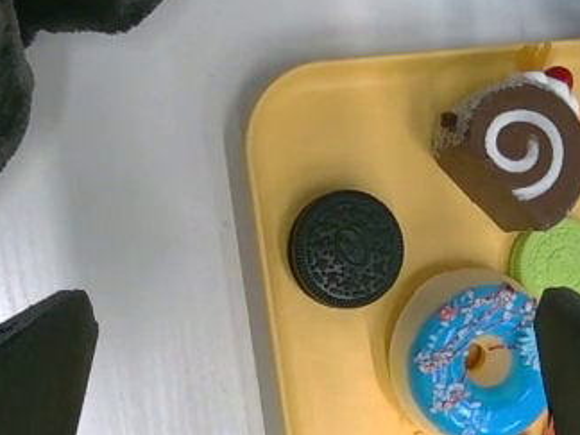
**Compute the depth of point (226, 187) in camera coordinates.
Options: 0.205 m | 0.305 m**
0.305 m

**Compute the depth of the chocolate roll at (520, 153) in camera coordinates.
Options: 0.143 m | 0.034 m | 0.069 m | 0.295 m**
0.295 m

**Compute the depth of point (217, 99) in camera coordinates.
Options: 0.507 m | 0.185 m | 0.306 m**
0.306 m

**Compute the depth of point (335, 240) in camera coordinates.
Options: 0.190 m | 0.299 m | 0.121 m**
0.299 m

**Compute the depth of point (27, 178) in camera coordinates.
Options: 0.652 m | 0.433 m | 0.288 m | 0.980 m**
0.288 m

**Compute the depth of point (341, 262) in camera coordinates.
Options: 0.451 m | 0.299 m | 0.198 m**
0.299 m

